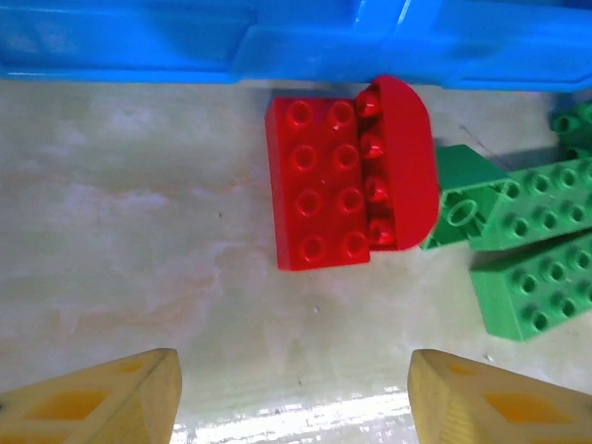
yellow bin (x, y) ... yellow bin not found
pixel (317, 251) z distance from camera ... 0.14 m
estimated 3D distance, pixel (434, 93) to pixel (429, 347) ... 0.12 m
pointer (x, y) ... not visible
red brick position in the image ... (319, 195)
